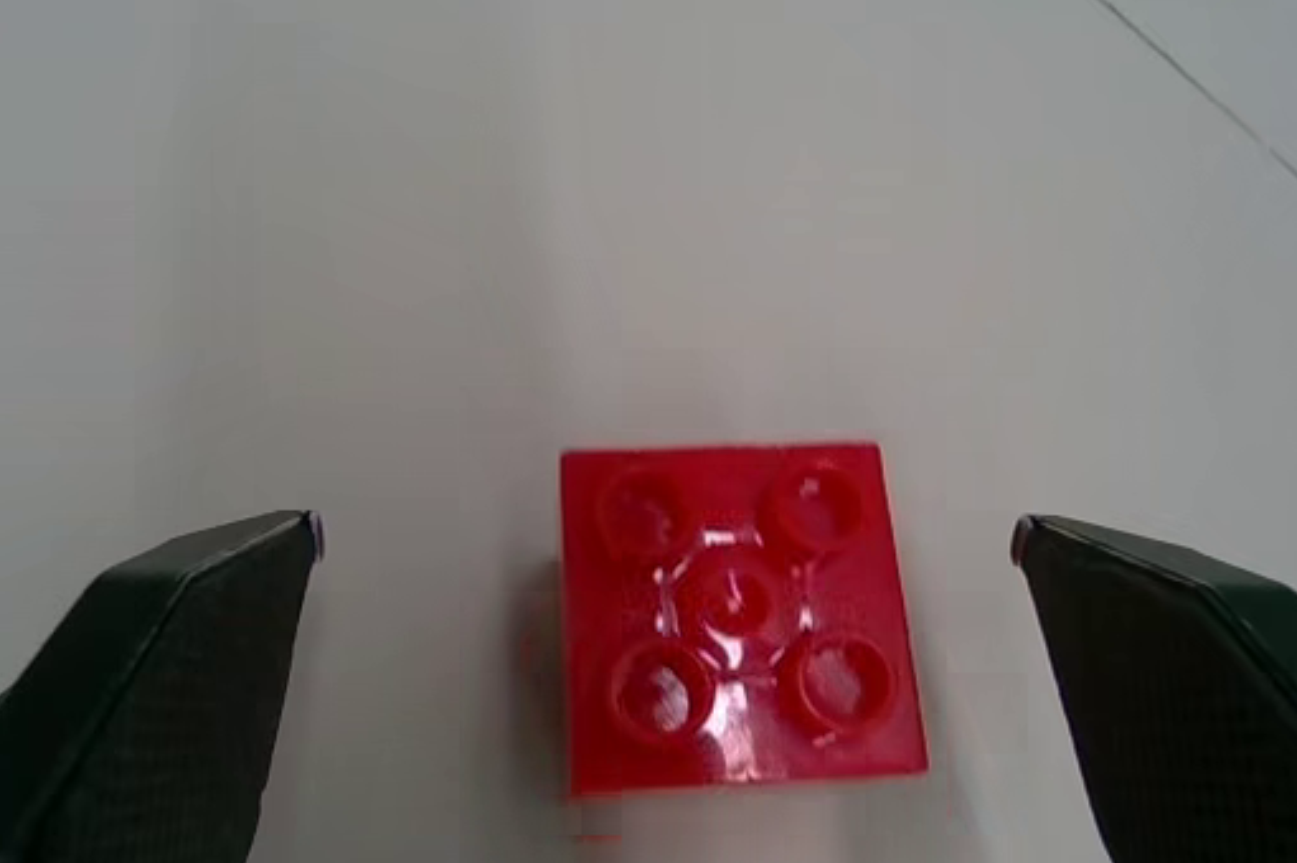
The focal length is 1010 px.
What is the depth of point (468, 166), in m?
0.153
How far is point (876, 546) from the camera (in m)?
0.099
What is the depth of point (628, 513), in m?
0.100
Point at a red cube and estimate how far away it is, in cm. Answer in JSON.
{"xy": [742, 615], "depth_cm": 9.6}
